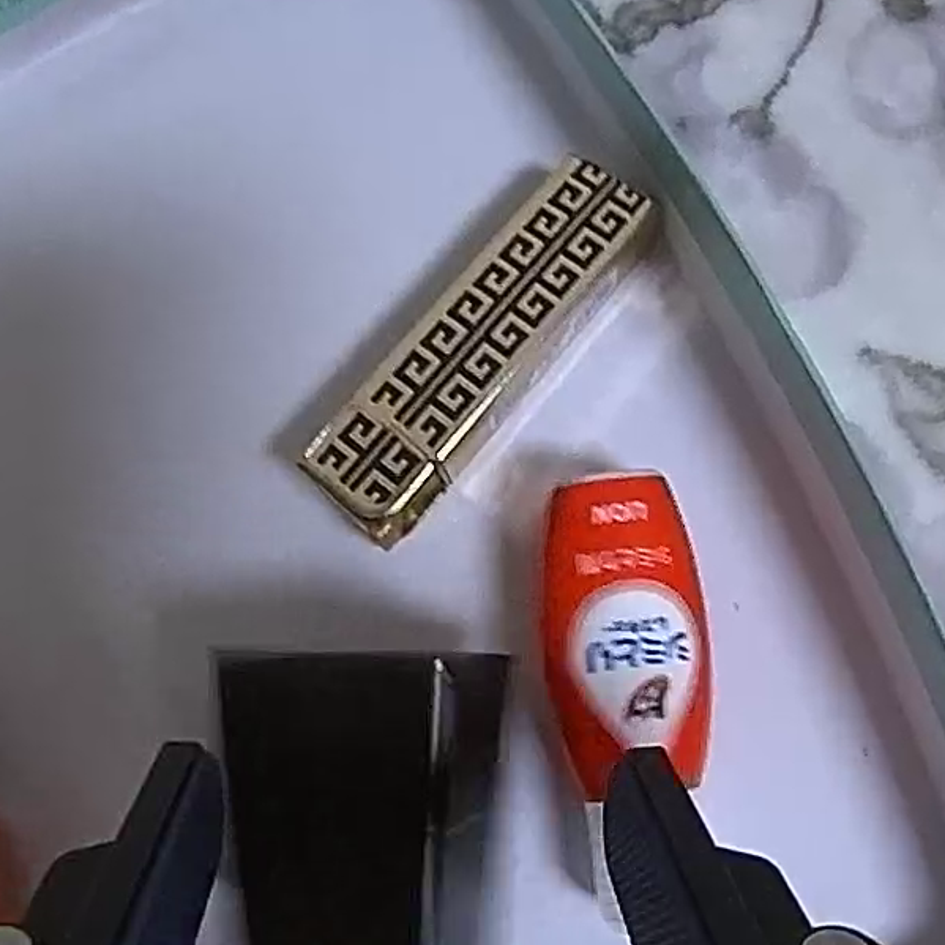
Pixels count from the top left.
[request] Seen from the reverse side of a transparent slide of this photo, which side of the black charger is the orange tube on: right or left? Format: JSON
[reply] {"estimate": "left"}
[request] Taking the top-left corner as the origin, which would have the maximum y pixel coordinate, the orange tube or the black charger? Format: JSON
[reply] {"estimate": "the black charger"}
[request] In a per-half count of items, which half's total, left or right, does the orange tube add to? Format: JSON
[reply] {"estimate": "right"}
